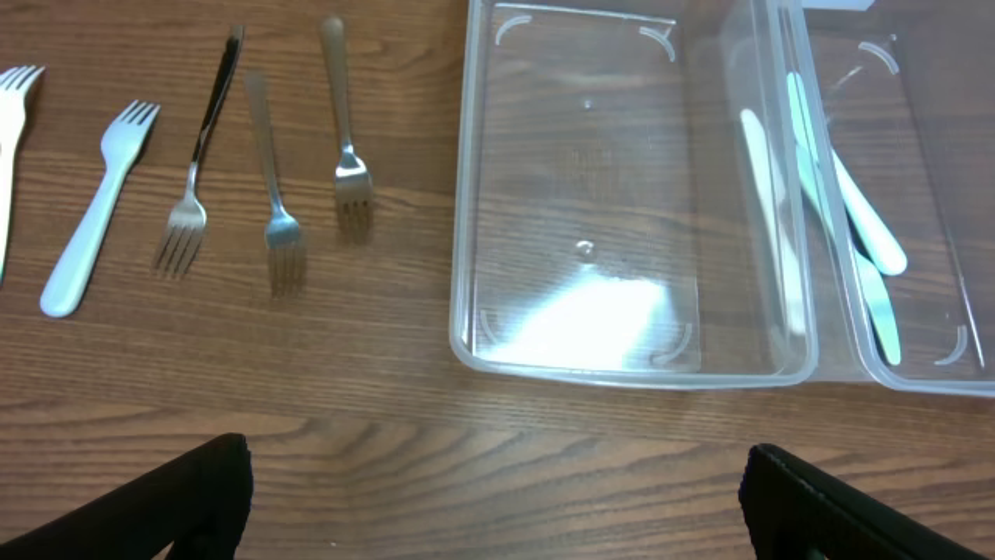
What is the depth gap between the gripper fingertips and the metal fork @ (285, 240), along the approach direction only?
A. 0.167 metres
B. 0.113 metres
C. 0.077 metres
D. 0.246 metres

D.

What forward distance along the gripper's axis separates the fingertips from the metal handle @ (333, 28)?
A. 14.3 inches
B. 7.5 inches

A.

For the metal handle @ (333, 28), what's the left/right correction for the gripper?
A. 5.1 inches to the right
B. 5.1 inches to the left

B.

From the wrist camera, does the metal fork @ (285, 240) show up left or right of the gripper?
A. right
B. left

B.

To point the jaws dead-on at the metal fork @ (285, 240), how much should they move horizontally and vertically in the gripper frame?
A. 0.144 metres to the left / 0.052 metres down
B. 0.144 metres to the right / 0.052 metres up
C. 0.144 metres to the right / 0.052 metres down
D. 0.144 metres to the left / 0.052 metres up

A.

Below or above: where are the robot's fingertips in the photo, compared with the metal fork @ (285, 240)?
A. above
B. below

B.

